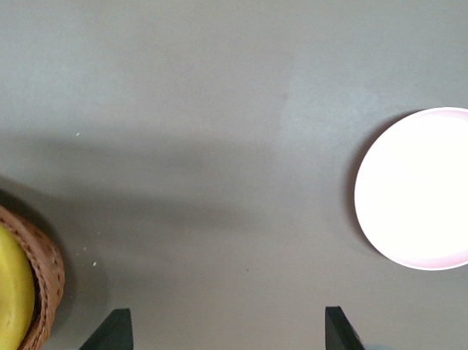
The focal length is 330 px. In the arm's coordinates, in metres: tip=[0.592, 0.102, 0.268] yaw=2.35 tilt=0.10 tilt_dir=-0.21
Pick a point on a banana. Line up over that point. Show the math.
Banana: pixel (6, 291)
Where the gripper would land: (257, 204)
Gap right in the image ≈ -0.315 m
Gap up in the image ≈ -0.102 m
Image right, in the arm's axes = (cos(yaw), sin(yaw)) = (cos(2.35), sin(2.35)) = (-0.703, 0.711)
Image up, in the arm's axes = (-sin(yaw), cos(yaw)) = (-0.711, -0.703)
Move = gap right × image right + gap up × image up = -0.315 × (-0.703, 0.711) + (-0.102) × (-0.711, -0.703) = (0.294, -0.152) m
Goal = tip + move = (0.592, 0.102) + (0.294, -0.152) = (0.886, -0.050) m
Distance to move = √(0.294² + (-0.152)²) = 0.331 m
Lined up to begin with (within 0.02 m)? 0.331 ≥ 0.02, so no
